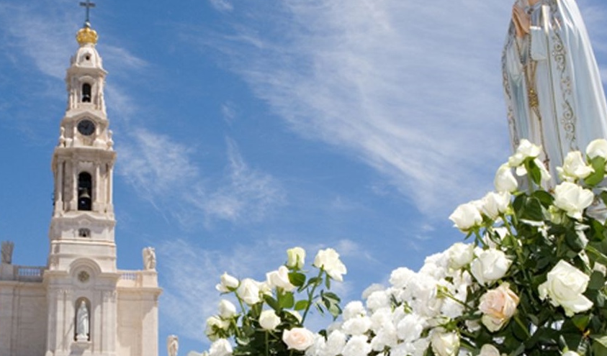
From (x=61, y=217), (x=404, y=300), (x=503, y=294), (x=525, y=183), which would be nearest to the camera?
(x=503, y=294)

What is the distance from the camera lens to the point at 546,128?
11.4 meters

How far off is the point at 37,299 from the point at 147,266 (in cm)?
598

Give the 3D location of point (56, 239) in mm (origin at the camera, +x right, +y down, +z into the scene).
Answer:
(-12566, 3144, 60303)

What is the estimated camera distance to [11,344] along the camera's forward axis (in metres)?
60.6

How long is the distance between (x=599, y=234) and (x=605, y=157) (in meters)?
0.41

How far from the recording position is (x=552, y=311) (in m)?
5.63

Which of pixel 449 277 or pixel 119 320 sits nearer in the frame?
pixel 449 277

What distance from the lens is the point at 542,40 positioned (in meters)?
11.5

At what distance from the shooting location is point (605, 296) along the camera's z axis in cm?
555

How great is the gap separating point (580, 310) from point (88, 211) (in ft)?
189

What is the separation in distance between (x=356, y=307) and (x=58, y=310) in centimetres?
5306

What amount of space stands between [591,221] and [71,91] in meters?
61.3

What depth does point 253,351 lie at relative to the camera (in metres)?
7.49

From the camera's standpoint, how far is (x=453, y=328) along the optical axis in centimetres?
594

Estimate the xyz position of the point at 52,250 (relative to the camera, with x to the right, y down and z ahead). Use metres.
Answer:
(-12.72, 3.68, 60.17)

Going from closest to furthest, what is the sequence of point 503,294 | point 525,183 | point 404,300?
point 503,294 < point 404,300 < point 525,183

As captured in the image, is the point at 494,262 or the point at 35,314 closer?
the point at 494,262

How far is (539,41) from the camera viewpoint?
1149 cm

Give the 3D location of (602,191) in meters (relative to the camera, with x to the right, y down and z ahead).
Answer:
(1.49, 0.07, 5.83)

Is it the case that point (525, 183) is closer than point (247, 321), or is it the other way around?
point (247, 321)

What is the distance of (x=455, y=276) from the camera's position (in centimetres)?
624

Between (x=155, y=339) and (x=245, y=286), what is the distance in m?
55.1
